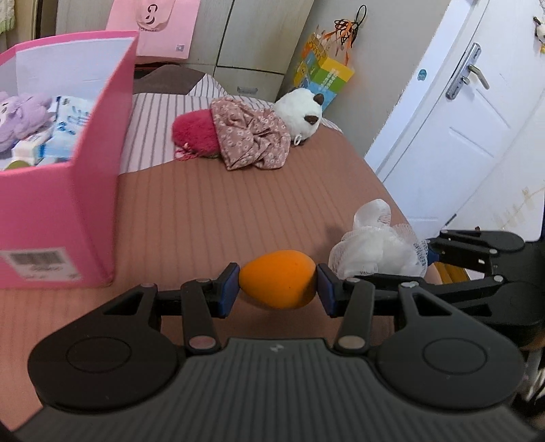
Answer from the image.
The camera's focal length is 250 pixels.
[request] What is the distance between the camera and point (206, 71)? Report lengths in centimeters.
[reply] I'd estimate 94.4 centimeters.
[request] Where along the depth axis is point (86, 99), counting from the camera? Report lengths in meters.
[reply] Depth: 0.261 meters.
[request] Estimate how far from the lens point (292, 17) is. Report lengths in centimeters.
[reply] About 87.0 centimeters.
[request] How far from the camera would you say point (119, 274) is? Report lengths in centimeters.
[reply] Looks like 15.6 centimeters.
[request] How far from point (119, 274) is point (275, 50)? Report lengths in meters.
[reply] Straight line: 1.134 meters.
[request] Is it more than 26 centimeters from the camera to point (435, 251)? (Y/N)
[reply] N
